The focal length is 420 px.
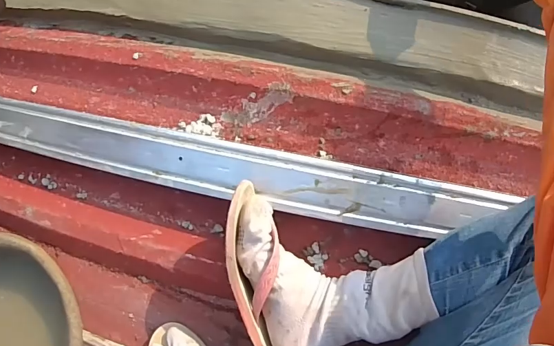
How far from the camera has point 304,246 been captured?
567mm

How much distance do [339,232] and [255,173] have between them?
0.140 metres

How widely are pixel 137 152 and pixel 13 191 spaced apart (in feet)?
0.886

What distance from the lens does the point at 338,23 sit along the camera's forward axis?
1.783 ft

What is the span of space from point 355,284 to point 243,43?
1.162 feet

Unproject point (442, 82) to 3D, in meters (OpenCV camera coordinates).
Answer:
(0.225, -0.123, 0.537)

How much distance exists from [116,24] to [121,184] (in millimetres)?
248

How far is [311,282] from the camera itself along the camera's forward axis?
49.4cm

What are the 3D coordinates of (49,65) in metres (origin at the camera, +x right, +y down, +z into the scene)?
(-0.372, -0.168, 0.598)

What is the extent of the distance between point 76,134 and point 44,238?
189 millimetres

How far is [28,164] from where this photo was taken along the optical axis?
62.3 cm

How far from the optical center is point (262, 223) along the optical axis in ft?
1.538

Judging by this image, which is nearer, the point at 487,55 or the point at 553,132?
the point at 553,132

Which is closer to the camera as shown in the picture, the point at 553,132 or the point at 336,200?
the point at 553,132

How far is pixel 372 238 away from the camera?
1.815ft

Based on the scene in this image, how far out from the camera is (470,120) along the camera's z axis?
1.672 ft

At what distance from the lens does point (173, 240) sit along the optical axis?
0.576 m

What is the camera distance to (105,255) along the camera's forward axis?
1.929 feet

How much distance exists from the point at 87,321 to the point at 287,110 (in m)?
0.467

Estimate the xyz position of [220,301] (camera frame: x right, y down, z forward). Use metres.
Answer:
(-0.082, 0.182, 0.580)
